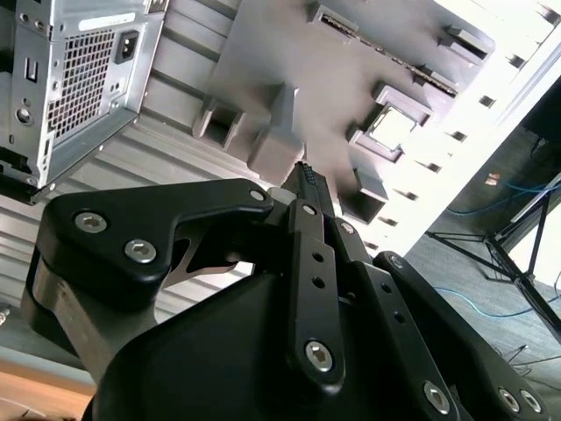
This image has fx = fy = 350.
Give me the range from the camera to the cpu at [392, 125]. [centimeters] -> 33.1 cm from the camera.
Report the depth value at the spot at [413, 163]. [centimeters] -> 37.1 cm.
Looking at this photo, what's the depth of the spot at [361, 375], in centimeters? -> Roughly 7.3 cm.
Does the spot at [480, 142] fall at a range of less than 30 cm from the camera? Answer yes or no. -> no
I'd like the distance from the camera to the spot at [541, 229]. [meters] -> Depth: 1.125 m.
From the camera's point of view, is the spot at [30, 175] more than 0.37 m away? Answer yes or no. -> no
